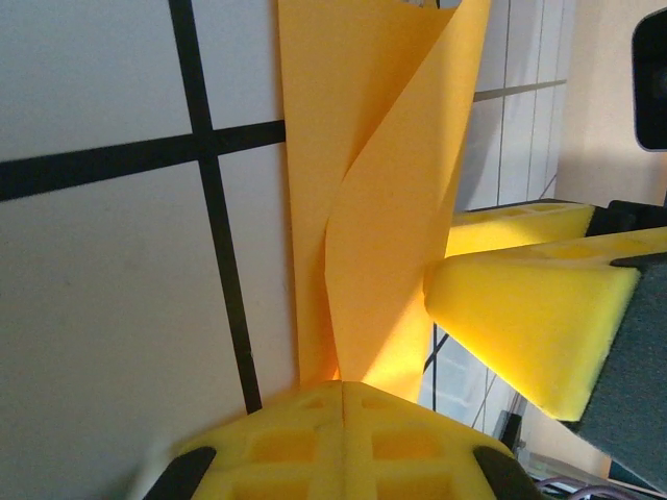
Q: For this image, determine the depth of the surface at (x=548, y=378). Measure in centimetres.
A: roughly 8.3 centimetres
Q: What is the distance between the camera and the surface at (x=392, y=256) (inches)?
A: roughly 4.2 inches
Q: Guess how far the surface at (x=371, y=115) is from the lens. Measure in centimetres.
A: roughly 9.4 centimetres
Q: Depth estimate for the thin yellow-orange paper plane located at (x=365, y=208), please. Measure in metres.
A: roughly 0.098 metres
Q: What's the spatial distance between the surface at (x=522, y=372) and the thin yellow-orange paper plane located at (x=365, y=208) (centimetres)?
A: roughly 4.9 centimetres
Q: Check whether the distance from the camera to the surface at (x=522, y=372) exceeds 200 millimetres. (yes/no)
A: no
